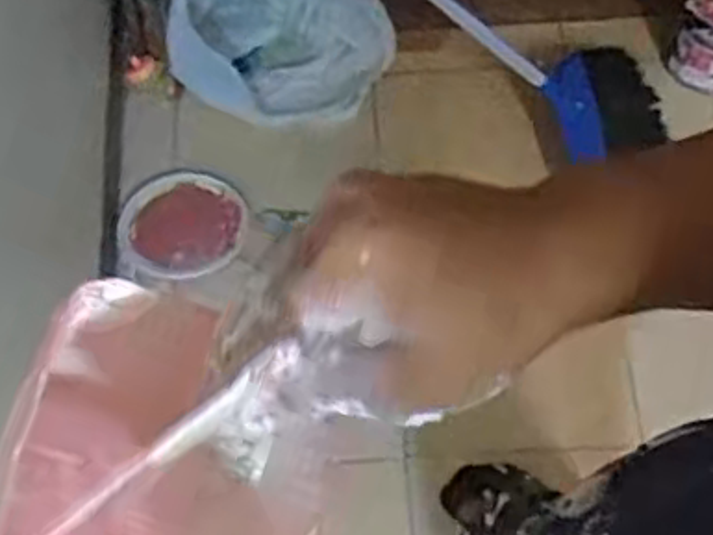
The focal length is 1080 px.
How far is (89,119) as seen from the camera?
1.551m

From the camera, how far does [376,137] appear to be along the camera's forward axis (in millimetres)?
1615

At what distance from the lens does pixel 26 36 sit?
145.2 centimetres

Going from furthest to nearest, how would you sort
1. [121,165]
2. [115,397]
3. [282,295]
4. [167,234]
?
[121,165], [167,234], [115,397], [282,295]

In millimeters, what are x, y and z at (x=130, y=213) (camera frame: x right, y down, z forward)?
(-316, -75, 1494)

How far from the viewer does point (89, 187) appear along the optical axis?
159.4cm

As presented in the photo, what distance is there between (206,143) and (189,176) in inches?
6.89

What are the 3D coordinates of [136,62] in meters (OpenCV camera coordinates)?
(-0.323, -0.301, 1.562)

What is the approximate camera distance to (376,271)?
32.1 cm

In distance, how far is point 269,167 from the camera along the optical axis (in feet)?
5.555

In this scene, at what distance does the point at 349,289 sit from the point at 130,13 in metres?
1.284

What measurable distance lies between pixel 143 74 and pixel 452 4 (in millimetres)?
502

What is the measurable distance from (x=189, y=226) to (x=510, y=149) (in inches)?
19.82

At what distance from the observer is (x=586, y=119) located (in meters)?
1.485

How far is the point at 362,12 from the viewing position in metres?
1.566

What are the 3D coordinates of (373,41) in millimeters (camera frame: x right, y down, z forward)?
(24, -330, 1575)

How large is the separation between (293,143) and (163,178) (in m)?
0.246

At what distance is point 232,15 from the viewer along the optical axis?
5.042ft

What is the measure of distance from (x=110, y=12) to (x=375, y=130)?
41.7cm

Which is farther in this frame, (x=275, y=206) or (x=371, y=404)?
(x=275, y=206)

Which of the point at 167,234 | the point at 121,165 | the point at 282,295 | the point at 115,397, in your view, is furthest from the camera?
the point at 121,165

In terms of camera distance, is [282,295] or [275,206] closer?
[282,295]
